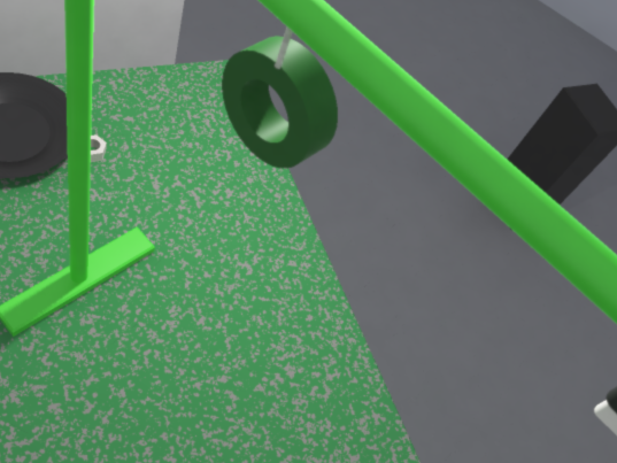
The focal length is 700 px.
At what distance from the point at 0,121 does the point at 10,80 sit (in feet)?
0.171

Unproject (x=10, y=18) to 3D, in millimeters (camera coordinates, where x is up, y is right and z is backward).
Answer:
(312, -437, -1003)

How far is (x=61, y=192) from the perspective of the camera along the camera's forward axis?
28.13 inches

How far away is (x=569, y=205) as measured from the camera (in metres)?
2.219

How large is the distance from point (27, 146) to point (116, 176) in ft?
0.326

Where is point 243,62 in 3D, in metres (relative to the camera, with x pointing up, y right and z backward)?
(0.078, -0.030, -0.322)

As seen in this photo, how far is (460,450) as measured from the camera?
164.9 cm

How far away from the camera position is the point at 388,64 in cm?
26.3

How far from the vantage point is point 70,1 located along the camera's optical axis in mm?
393

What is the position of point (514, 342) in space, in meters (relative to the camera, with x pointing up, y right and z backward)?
(-0.293, 0.538, -1.866)

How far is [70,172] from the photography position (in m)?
0.519

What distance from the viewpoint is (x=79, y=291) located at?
0.647m

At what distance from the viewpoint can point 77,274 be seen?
25.06 inches

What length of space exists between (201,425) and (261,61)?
0.403 metres

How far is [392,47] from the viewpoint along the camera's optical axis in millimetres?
2427
